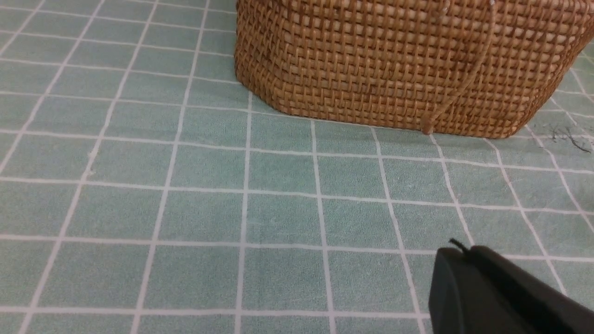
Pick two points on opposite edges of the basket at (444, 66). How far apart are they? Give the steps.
Physical size ~ 24.7 cm
Opposite edges: (235, 69), (568, 69)
Size in the image = 568 - 235 = 333 px
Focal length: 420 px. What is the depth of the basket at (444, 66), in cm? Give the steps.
Depth = focal length * physical size / size in the image = 420 * 24.7 / 333 = 31.2 cm
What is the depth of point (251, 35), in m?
0.307
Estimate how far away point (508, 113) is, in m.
0.318
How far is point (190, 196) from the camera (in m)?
0.261
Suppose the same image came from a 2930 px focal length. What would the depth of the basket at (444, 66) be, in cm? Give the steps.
Depth = focal length * physical size / size in the image = 2930 * 24.7 / 333 = 217.3 cm
